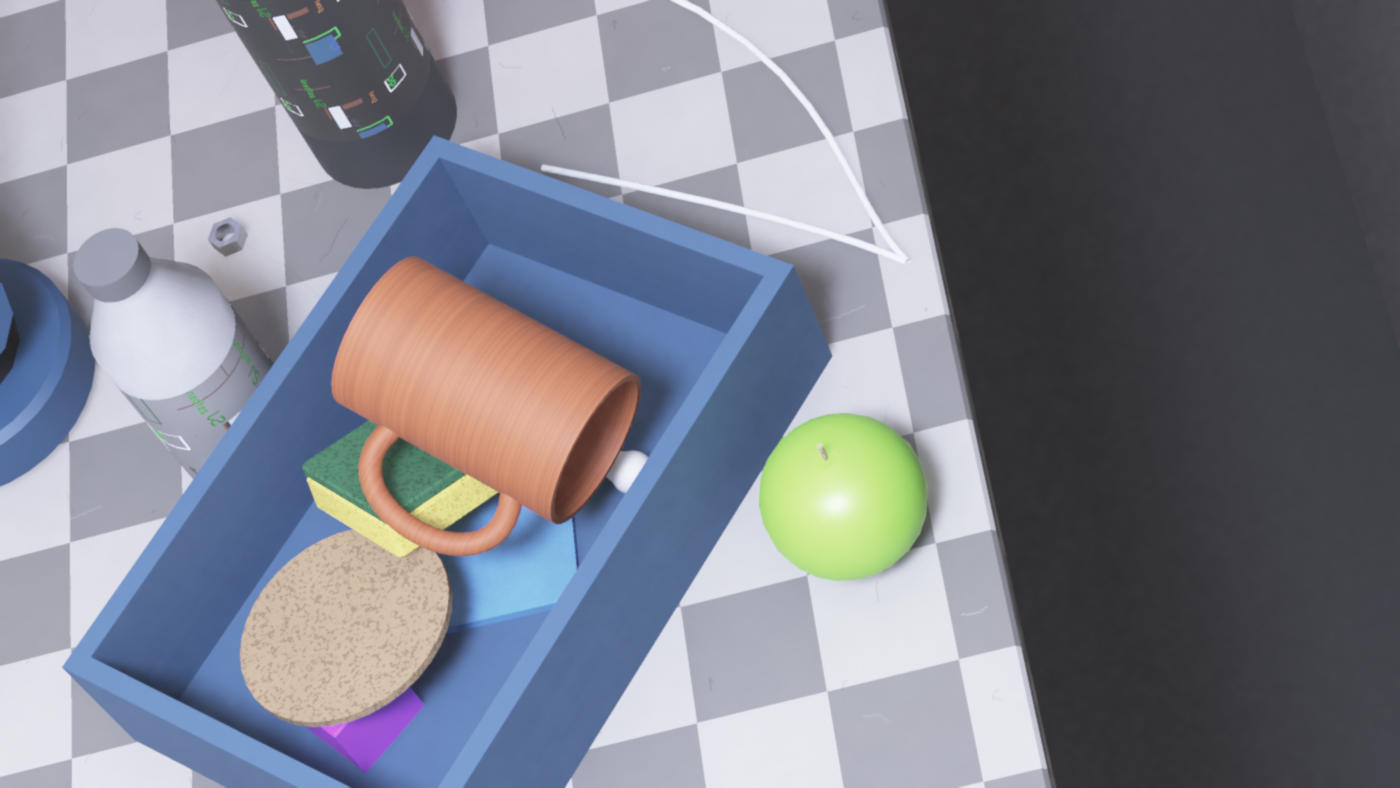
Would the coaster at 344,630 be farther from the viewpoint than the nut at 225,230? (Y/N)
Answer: N
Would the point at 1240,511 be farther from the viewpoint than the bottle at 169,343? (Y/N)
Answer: Y
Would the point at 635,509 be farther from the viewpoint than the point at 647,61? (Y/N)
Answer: N
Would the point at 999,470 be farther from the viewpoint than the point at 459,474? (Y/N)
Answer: Y
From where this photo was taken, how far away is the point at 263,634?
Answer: about 1.30 m
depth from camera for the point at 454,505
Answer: about 1.29 m
